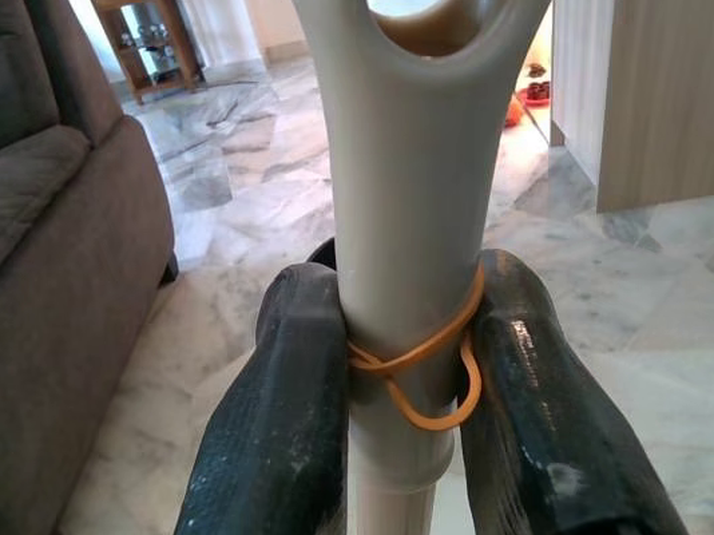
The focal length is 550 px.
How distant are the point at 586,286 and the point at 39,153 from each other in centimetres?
113.1

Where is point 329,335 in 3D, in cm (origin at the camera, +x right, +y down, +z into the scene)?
(-0.4, 0.9, 7.4)

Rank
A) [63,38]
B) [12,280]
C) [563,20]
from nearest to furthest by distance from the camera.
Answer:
[12,280] < [63,38] < [563,20]

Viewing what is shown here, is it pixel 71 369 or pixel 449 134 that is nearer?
pixel 449 134

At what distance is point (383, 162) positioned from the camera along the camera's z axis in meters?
0.063

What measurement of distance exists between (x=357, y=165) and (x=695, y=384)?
1106 mm

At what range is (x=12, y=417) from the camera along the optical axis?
0.843 m

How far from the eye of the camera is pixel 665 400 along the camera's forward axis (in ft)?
3.133

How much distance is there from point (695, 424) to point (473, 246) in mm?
1042

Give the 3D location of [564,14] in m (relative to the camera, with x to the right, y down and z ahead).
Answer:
(0.543, -0.663, 1.404)

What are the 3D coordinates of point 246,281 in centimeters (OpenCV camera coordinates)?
(-29.6, 3.6, 146.5)

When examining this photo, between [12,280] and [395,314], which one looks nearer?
[395,314]

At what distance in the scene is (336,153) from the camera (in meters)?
0.067

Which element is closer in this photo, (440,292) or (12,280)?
(440,292)

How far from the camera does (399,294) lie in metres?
0.073

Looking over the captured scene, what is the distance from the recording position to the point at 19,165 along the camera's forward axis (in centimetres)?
94.1

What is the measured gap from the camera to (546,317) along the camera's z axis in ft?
0.242

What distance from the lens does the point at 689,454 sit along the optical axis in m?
0.885

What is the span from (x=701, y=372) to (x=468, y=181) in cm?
111.7

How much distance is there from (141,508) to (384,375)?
1085 mm

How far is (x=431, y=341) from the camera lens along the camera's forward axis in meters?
0.077

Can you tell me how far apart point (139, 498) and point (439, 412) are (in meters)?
1.092

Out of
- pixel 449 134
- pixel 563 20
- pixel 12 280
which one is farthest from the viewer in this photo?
pixel 563 20
